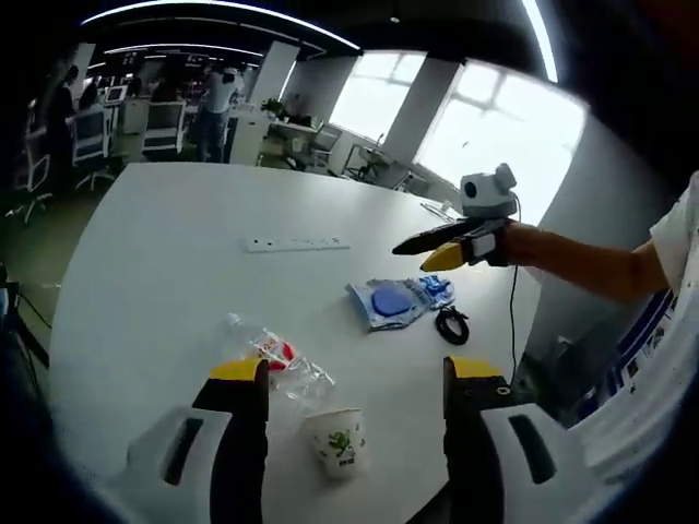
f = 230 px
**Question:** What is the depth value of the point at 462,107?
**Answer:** Approx. 2.20 m.

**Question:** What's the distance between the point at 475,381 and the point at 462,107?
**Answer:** Approx. 3.16 m.

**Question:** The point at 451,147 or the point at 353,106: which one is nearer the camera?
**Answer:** The point at 451,147.

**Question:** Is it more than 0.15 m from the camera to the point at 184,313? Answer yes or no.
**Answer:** Yes.

